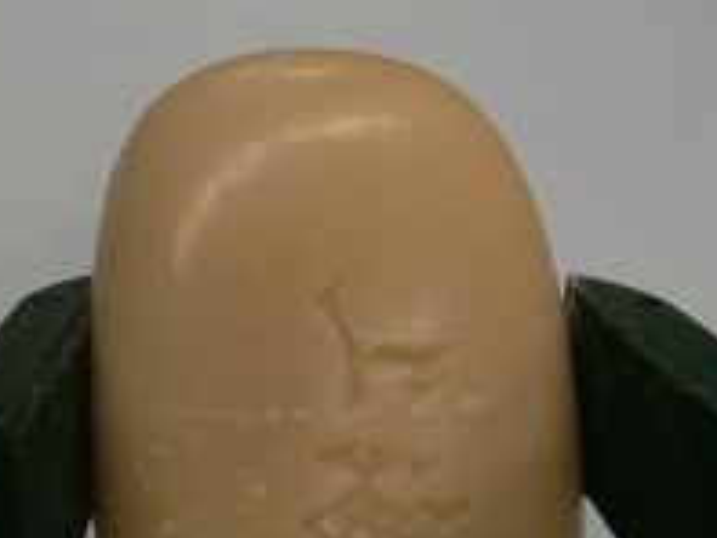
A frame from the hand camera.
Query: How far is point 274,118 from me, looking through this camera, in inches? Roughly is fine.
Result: 4 inches.
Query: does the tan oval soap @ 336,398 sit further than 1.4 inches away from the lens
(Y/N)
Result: Y.
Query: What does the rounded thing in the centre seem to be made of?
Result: It seems to be made of soap.
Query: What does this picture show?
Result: A tan, rounded object that looks like a bar of soap sits between two dark gripper fingers against a plain pale grey background.
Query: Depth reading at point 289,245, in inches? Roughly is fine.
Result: 3 inches.
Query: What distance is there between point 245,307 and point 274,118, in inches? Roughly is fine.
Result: 1 inch.
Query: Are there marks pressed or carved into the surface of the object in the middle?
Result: Yes, there are.
